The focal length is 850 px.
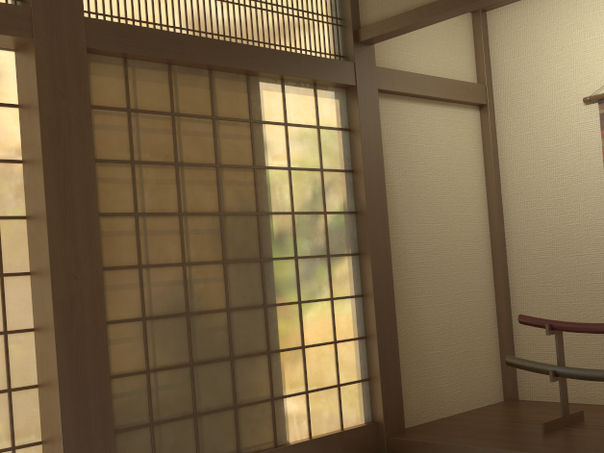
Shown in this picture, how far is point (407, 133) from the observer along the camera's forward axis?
5.51 m

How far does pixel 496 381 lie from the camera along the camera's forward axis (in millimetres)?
5934

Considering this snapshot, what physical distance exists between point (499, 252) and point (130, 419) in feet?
10.1

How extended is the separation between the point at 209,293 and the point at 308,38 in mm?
1658

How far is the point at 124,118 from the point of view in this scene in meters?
4.08

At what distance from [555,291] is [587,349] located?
0.43m

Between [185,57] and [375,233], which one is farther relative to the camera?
[375,233]

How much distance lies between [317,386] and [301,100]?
1626 mm

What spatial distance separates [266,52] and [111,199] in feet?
4.12

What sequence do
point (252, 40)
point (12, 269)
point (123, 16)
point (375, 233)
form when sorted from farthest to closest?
point (375, 233)
point (252, 40)
point (123, 16)
point (12, 269)

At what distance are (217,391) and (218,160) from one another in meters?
1.19

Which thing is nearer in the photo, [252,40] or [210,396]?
[210,396]

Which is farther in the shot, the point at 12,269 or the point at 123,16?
the point at 123,16

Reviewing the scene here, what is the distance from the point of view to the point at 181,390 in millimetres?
4144

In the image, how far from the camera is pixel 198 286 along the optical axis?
14.0 ft

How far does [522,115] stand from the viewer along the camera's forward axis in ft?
19.4

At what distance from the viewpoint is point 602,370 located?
465cm

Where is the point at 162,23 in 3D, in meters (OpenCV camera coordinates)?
(-0.70, -1.01, 4.28)

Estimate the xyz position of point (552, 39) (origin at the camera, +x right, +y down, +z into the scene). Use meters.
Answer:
(1.68, -1.25, 5.76)

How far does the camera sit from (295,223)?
4.78 meters

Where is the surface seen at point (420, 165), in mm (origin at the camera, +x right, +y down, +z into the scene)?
(773, -393, 5574)

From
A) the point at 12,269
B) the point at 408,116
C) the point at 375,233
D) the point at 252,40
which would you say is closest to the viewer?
the point at 12,269

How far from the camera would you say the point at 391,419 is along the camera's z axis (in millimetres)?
5038
